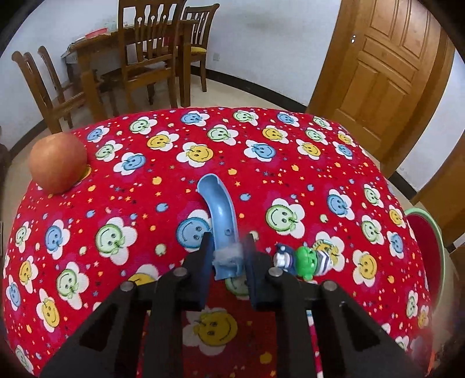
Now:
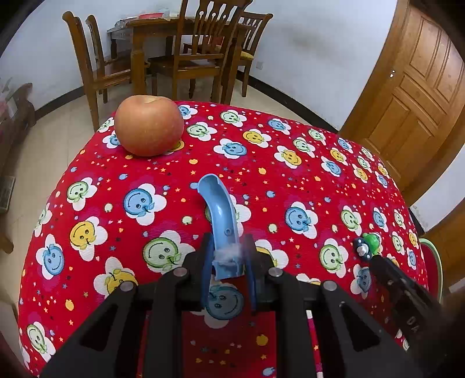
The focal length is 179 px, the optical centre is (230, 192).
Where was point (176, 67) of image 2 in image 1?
[126, 78]
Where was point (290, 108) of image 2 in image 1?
[255, 94]
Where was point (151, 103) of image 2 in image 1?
[48, 145]
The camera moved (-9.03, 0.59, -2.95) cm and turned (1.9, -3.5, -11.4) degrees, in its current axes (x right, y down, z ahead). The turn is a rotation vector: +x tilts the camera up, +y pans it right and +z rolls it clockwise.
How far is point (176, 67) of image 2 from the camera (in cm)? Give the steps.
In image 1: (126, 78)
Lens distortion: too large to triangulate
Estimated depth ≈ 76.8 cm
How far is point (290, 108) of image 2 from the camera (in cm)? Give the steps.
In image 1: (255, 94)
Lens distortion: too large to triangulate
Estimated depth ≈ 163.1 cm
